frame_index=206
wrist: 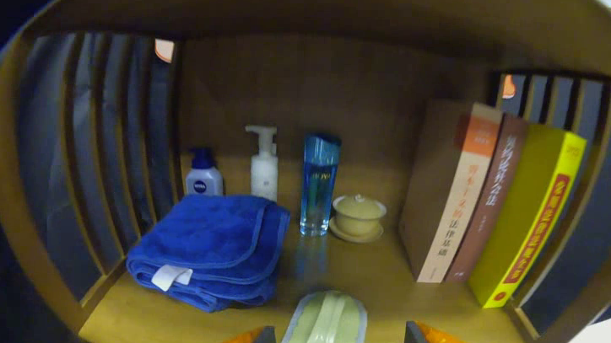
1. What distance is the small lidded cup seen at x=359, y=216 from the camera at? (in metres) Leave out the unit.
0.406
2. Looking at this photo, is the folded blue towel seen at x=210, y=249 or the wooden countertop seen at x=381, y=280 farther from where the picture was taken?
wooden countertop
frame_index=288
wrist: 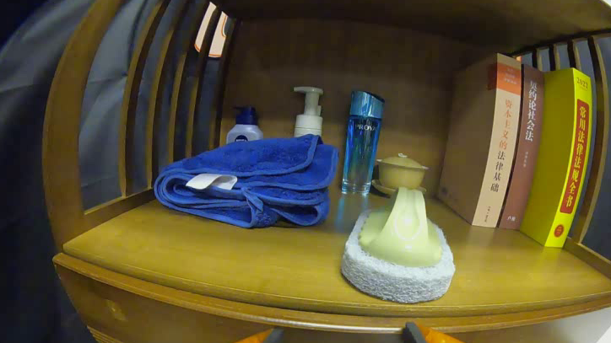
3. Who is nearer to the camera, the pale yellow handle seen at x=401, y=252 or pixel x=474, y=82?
pale yellow handle seen at x=401, y=252
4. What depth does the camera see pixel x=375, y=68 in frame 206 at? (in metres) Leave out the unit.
0.424
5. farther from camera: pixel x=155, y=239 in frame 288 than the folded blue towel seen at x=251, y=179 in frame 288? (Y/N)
N
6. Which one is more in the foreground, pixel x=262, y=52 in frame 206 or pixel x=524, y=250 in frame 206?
pixel x=524, y=250 in frame 206
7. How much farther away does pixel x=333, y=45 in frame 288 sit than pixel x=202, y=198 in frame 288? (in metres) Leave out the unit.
0.211
